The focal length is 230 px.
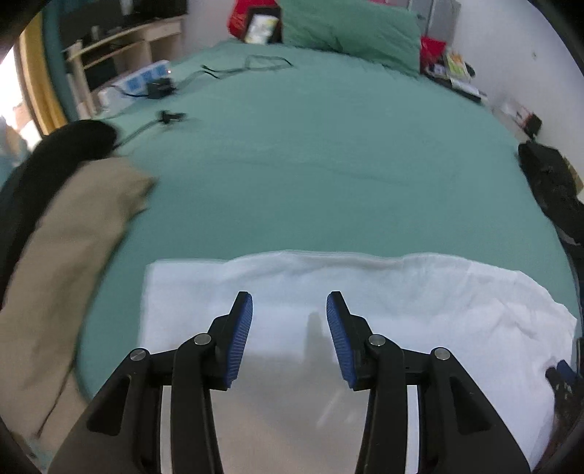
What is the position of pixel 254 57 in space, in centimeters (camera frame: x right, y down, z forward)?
(-11.3, -58.6, 54.3)

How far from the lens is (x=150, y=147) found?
0.785 feet

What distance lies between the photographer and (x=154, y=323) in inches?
5.09

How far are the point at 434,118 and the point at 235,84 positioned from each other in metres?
0.44

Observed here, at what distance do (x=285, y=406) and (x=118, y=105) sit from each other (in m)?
0.54

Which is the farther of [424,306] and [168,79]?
[168,79]

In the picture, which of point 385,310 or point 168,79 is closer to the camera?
point 385,310

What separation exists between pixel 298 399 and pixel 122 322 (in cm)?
13.6

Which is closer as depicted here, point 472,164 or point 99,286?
point 99,286

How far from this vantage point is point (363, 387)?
0.06 m

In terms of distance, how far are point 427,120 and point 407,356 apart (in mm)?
480

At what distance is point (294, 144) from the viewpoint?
9.83 inches

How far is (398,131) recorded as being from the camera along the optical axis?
30.3 centimetres

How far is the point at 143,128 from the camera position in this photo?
0.881 feet

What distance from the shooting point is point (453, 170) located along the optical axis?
0.870 ft

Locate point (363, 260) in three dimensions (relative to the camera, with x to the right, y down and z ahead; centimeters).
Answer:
(5.8, 1.7, 17.1)

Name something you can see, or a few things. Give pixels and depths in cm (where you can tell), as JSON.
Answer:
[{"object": "beige garment", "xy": [73, 237]}, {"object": "green bed sheet", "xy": [310, 164], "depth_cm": 23.0}, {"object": "white garment", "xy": [401, 291], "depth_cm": 15.6}]

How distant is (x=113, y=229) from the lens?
0.14 meters
